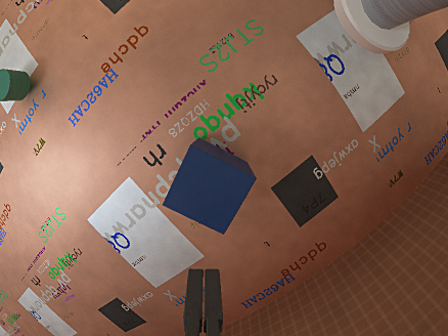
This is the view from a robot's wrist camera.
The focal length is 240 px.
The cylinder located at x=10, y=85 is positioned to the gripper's left.
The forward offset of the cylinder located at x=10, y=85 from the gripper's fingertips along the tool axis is 8 centimetres.
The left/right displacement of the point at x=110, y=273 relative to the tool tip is 12 centimetres to the left.
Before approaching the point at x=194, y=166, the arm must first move 1 centimetre to the left and 6 centimetres up.
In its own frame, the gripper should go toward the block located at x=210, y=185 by 0 centimetres to the right and 5 centimetres up.
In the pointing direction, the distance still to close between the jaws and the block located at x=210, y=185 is 3 centimetres.
